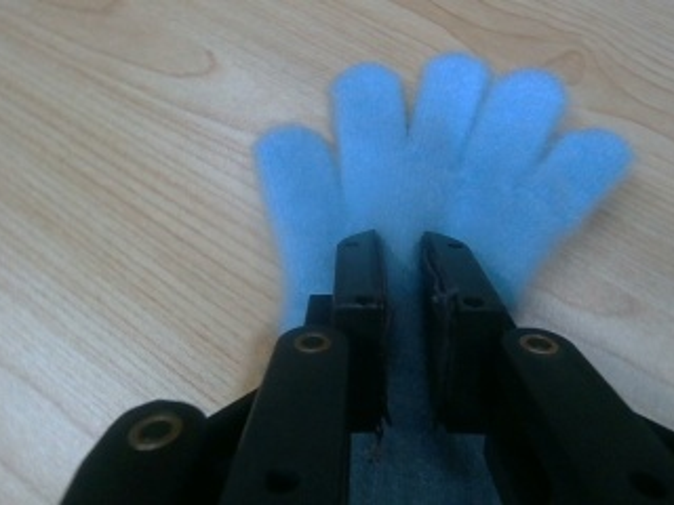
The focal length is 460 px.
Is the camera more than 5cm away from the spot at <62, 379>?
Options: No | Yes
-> Yes
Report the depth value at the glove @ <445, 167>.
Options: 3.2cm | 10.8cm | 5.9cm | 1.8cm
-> 10.8cm
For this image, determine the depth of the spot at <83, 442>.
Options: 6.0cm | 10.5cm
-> 10.5cm
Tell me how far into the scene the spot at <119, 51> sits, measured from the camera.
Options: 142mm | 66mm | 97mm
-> 142mm
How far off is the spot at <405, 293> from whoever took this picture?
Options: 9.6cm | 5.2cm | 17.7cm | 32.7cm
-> 9.6cm
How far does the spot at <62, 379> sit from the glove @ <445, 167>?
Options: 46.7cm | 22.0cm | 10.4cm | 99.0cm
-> 10.4cm
